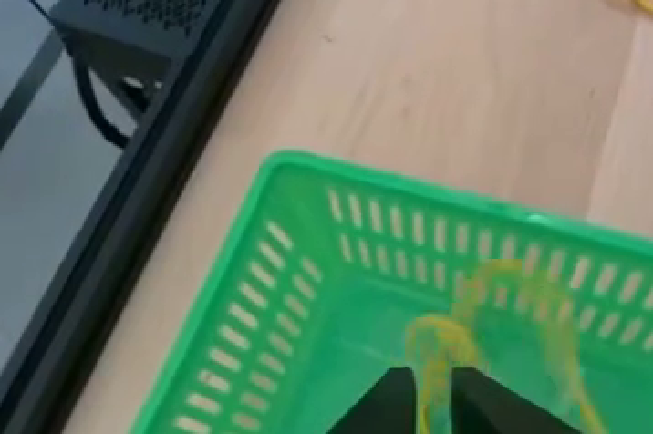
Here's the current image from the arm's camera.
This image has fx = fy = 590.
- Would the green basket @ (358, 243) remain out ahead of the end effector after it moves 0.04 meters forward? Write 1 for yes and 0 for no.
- 1
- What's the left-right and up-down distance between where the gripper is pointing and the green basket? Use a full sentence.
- The lateral and vertical move bringing the gripper in line with the green basket is 0.018 meters to the left and 0.006 meters up.
